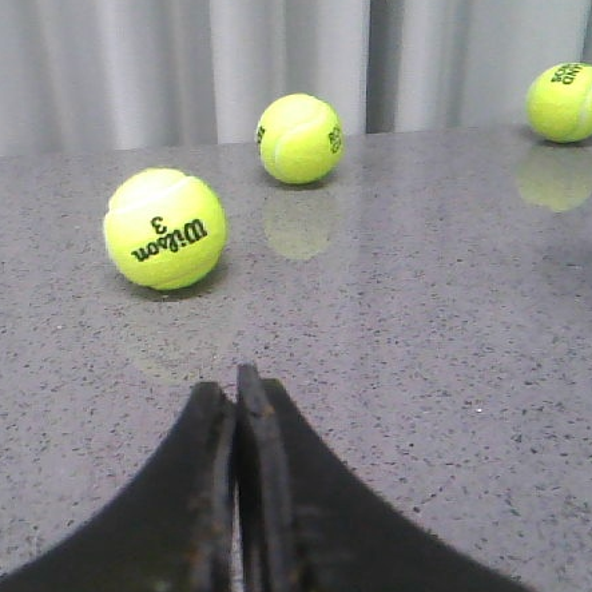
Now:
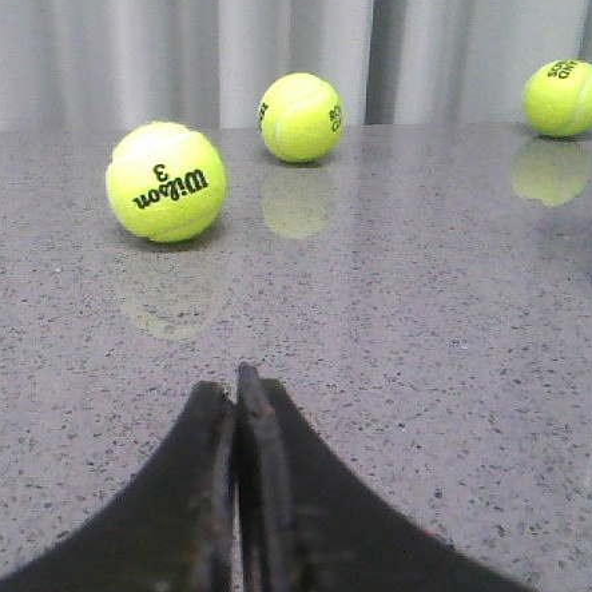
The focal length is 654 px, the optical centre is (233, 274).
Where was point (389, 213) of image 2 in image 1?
[394, 243]
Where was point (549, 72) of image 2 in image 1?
[553, 78]
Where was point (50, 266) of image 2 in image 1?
[51, 322]
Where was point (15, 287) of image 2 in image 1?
[16, 351]
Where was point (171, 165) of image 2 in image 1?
[169, 216]
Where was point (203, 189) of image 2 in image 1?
[203, 238]
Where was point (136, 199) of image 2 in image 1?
[135, 253]
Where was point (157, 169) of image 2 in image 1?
[154, 221]
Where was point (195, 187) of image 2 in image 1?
[195, 238]
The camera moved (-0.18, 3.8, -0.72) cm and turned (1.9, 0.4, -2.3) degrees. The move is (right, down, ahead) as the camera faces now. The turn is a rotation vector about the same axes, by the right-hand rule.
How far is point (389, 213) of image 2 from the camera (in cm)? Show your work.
Same point in image 1: (394, 243)
Lens distortion: small
With the camera's turn undone = (394, 243) rotated by (-1.9, -0.4, 2.3) degrees = (390, 271)
Shift in y = 271 - 213 = 58 px
Pixels from centre = 271 - 274 = -3 px
Depth = (focal length * move down - pixels from centre * move ahead) / shift = (654 * 3.8 - (-3) * (-0.72)) / 58 = (2485.2 - 2.16) / 58 = 2483.04 / 58 = 42.8 cm
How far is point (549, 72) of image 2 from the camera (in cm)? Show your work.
Same point in image 1: (553, 78)
Lens distortion: small
With the camera's turn undone = (553, 78) rotated by (-1.9, -0.4, 2.3) degrees = (552, 115)
Shift in y = 115 - 72 = 43 px
Pixels from centre = 115 - 274 = -159 px
Depth = (focal length * move down - pixels from centre * move ahead) / shift = (654 * 3.8 - (-159) * (-0.72)) / 43 = (2485.2 - 114.48) / 43 = 2370.72 / 43 = 55.1 cm
